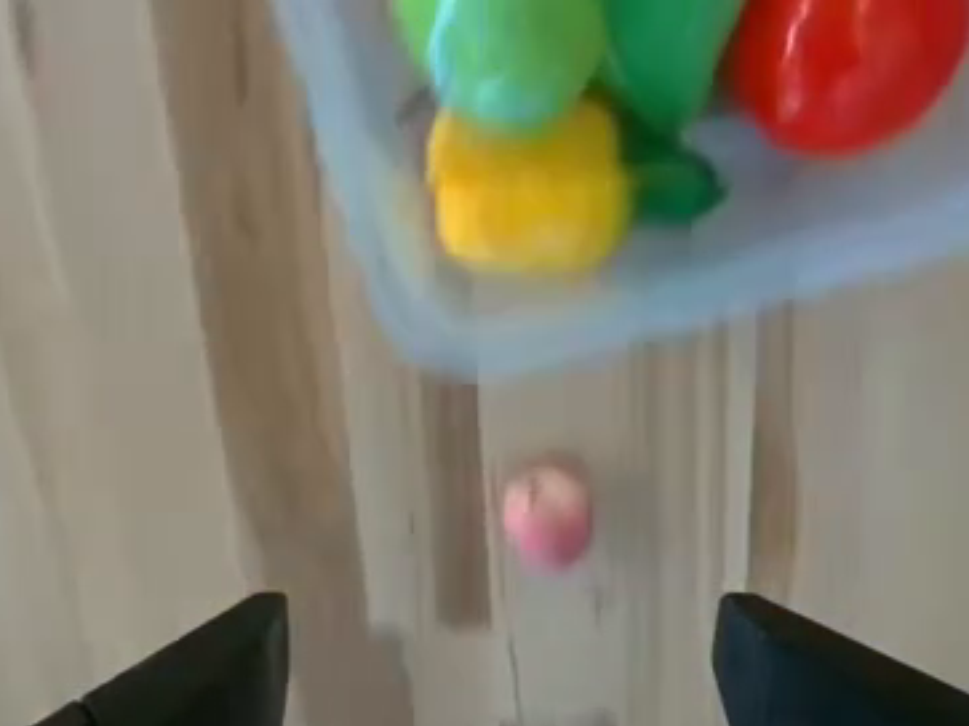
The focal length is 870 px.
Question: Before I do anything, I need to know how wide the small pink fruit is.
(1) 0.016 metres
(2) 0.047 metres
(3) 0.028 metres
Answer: (3) 0.028 metres

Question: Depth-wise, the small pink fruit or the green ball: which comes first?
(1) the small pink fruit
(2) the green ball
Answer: (2) the green ball

